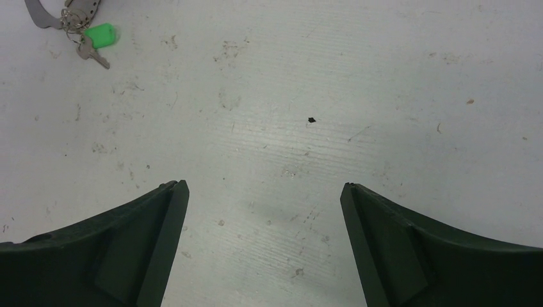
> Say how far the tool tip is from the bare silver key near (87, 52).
288 millimetres.
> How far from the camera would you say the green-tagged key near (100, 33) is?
298 millimetres.
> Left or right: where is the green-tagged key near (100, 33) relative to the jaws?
Left.
